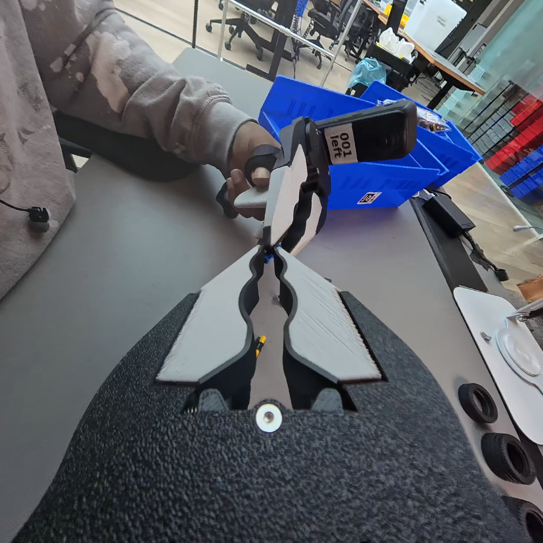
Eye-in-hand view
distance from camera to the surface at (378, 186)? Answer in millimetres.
I'd say 383 mm.
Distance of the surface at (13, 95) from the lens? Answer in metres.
Close to 0.173 m.
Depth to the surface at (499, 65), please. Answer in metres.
3.970 m, roughly.
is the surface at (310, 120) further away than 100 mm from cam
yes
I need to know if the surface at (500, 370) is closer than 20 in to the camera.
yes
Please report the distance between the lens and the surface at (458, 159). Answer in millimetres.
That's 577 mm.
